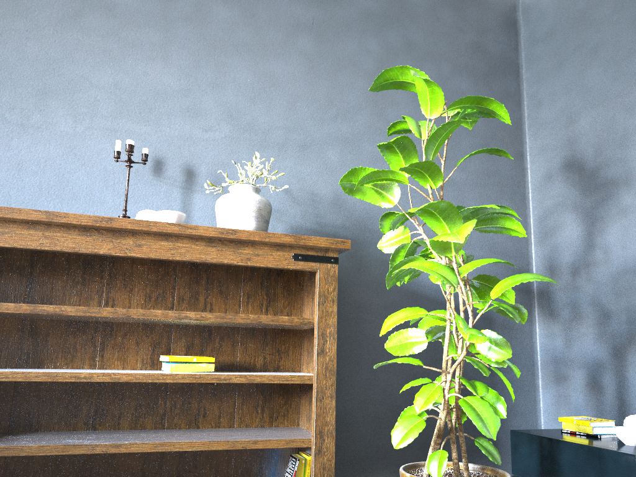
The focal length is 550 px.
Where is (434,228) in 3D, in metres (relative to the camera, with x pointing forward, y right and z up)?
(2.08, 0.44, 0.07)

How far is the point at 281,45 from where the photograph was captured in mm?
2888

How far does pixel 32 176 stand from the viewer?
93.7 inches

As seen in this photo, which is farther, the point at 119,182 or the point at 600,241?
the point at 600,241

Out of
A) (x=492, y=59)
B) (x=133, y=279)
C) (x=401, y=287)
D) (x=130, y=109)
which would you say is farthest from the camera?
(x=492, y=59)

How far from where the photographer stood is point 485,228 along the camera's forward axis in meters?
2.13

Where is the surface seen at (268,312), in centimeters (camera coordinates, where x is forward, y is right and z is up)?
(257, -23, -30)

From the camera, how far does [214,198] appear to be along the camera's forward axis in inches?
103

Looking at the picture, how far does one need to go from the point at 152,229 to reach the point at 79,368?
0.71 meters

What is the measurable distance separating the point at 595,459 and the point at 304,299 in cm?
134

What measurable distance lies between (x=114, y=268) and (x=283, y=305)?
77cm

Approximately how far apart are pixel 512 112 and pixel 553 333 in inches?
52.5

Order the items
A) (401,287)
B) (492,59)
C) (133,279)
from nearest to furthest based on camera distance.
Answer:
(133,279) < (401,287) < (492,59)

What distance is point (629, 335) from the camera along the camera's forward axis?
8.29 ft

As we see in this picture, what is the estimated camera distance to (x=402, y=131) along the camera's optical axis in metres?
2.45

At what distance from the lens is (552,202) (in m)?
3.07

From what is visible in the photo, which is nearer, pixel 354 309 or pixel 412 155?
pixel 412 155

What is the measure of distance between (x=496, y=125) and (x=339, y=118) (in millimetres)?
1006

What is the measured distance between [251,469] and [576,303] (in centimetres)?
181

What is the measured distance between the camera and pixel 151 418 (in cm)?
232

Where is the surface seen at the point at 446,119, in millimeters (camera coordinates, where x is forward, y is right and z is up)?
(2297, 537, 533)

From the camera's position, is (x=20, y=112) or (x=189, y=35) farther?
(x=189, y=35)

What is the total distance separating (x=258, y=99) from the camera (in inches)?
110
